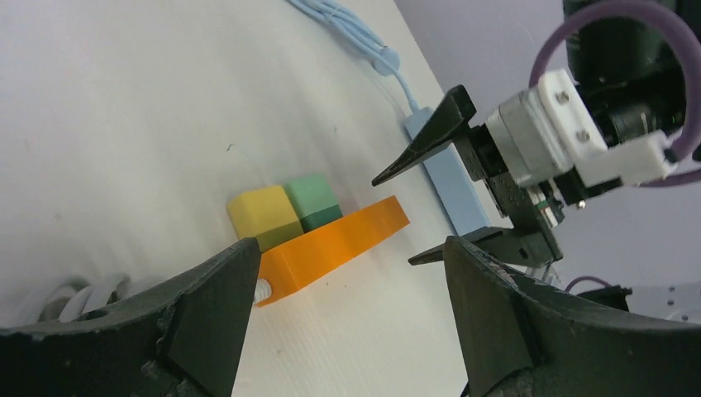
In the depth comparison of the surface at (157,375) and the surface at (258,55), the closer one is the surface at (157,375).
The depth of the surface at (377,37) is 482 millimeters.
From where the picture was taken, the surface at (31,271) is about 173 millimeters away.
